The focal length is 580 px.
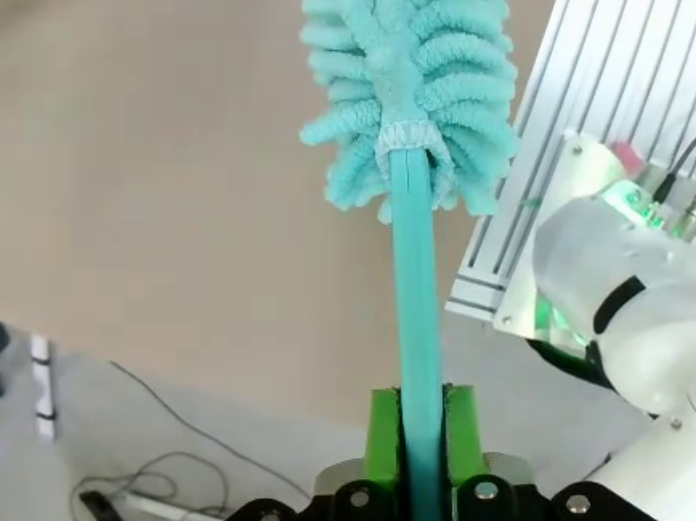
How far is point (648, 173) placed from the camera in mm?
568

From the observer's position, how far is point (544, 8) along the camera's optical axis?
397mm

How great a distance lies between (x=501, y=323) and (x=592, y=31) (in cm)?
33.9

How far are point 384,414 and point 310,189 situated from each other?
1.148ft

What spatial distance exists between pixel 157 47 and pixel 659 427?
0.463 metres

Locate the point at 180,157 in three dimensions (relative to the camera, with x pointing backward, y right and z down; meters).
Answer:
(-0.462, -0.138, -0.084)

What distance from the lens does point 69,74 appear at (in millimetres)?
437

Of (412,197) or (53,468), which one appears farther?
(53,468)

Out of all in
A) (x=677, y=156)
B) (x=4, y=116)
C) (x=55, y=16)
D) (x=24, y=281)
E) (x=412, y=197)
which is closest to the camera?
(x=412, y=197)

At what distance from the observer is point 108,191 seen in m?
0.476

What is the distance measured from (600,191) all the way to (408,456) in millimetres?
529

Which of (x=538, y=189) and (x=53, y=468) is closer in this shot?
(x=538, y=189)

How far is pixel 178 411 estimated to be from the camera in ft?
5.469

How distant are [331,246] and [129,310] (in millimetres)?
204

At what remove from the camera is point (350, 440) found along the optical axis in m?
1.650

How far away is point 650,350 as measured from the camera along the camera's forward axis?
0.386 meters

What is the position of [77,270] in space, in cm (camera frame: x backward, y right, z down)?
(-50.9, -25.4, 0.9)

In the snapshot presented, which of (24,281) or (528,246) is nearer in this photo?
(24,281)

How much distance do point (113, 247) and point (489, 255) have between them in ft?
1.284

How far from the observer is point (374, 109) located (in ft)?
0.456

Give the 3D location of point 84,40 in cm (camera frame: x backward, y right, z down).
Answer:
(-42.5, -22.0, -18.0)

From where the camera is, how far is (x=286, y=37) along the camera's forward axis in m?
0.419

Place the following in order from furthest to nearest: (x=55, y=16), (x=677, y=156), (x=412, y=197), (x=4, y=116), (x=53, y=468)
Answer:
(x=53, y=468) > (x=677, y=156) > (x=4, y=116) > (x=55, y=16) > (x=412, y=197)
